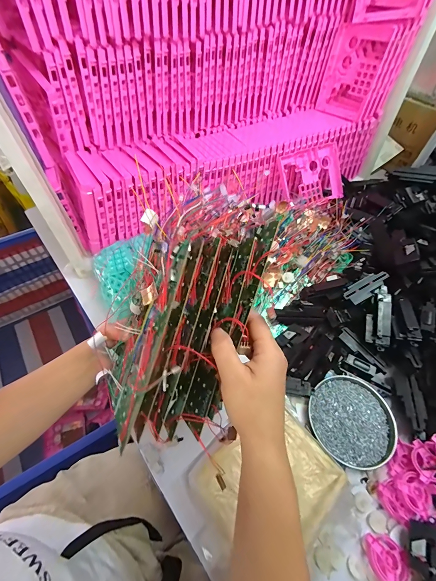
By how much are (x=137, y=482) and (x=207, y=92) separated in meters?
0.774

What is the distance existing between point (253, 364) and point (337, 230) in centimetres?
44.2

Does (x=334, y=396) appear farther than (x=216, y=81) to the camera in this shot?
No

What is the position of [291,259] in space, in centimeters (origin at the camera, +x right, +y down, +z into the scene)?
(15.7, -6.5, 57.8)

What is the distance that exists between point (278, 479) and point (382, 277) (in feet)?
1.416

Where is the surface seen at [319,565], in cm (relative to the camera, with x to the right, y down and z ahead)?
(13.2, 35.8, 35.3)

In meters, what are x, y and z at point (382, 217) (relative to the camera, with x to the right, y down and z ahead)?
(0.348, -0.154, 0.573)

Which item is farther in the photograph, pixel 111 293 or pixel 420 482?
pixel 111 293

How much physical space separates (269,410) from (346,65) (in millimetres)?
790

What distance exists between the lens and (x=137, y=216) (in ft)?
1.878

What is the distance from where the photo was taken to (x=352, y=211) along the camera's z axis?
0.597 meters

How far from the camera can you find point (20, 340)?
127.6 cm

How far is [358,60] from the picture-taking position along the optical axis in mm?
622

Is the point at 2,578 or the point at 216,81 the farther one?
the point at 216,81

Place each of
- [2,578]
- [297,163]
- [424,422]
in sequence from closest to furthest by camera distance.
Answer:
[2,578]
[424,422]
[297,163]

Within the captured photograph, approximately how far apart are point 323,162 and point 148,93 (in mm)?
430

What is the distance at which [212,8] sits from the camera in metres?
0.490

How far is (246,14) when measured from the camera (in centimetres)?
51.8

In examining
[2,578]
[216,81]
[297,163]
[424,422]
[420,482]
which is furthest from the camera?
[297,163]

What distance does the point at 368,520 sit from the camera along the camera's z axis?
383mm

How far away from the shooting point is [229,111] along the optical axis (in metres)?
0.644

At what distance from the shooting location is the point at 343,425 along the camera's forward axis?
436 millimetres

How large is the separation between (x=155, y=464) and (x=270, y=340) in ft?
0.950
